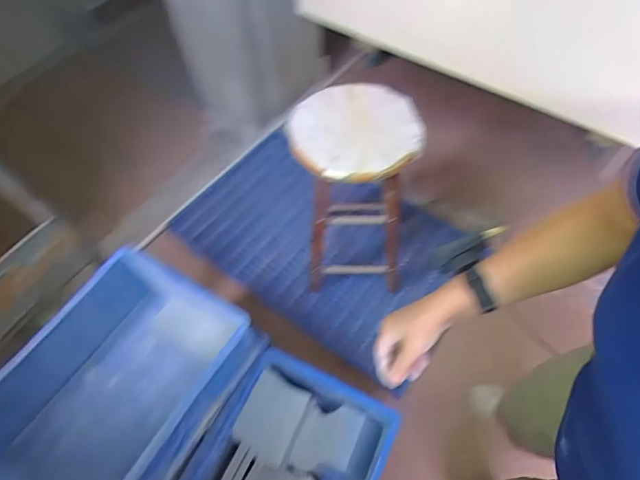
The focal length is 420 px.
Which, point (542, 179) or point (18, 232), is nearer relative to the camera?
point (18, 232)

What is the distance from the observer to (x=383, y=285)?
1365 mm

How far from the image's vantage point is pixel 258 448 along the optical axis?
0.932m

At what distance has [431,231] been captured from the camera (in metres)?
1.452

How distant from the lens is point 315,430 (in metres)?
0.960

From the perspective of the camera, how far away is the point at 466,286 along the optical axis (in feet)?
1.557

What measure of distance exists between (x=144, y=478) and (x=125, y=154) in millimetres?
1219

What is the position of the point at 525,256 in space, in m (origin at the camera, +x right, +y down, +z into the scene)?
(0.225, 0.018, 0.443)

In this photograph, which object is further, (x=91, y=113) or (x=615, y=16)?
(x=91, y=113)

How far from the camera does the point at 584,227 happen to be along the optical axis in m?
0.410

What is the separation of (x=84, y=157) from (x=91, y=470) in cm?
112.6

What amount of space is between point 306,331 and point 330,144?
0.669 meters

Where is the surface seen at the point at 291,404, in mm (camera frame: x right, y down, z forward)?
(-63, 373, 972)

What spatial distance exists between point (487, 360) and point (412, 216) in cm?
56.6

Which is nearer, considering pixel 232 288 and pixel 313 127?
pixel 313 127

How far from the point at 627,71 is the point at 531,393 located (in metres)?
0.994

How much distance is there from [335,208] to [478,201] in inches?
23.24

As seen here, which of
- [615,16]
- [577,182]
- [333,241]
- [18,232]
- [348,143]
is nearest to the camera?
[348,143]

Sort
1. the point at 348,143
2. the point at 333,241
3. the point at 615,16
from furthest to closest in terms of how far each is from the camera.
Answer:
the point at 333,241, the point at 615,16, the point at 348,143

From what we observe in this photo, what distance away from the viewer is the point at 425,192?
1524 millimetres

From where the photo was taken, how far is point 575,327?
2.079 ft

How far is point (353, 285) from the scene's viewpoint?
137.7cm

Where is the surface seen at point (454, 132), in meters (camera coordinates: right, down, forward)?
(0.475, -0.379, 1.450)
